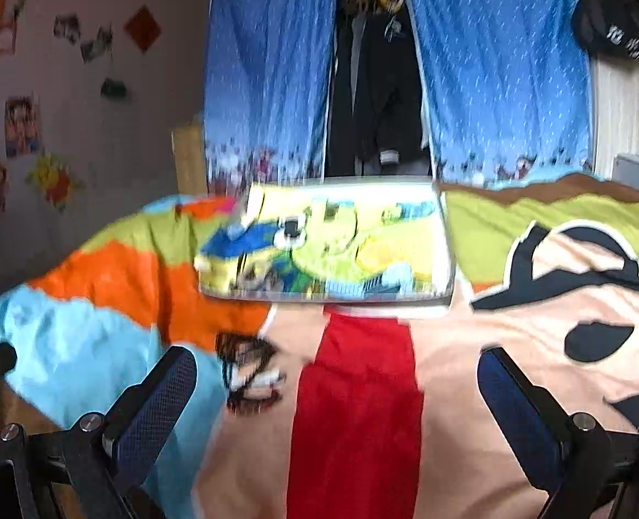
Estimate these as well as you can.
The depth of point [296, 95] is 123.3 cm.
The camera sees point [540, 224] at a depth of 46.5 cm.
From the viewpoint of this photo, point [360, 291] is 43.0 cm away.
